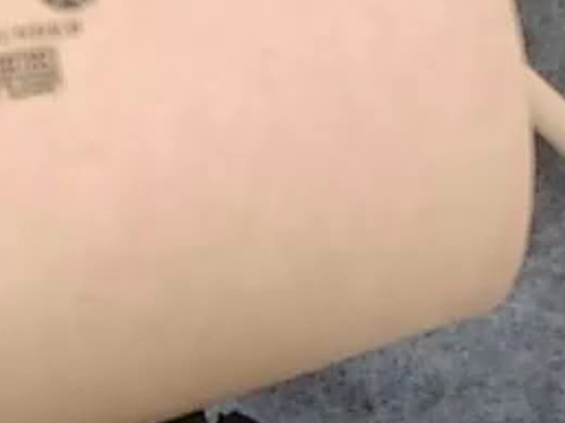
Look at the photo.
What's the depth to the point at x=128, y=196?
~8.1 cm.

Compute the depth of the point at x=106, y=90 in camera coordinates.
~8.1 cm.

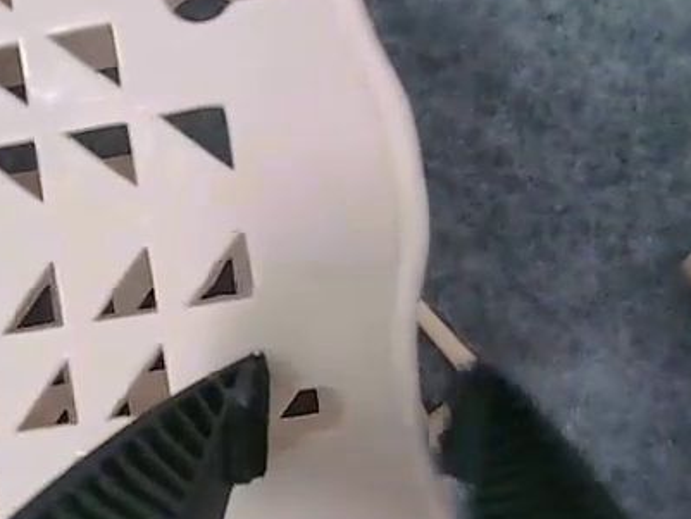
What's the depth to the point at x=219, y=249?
~15.0 cm.

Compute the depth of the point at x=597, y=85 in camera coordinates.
~18.7 cm.

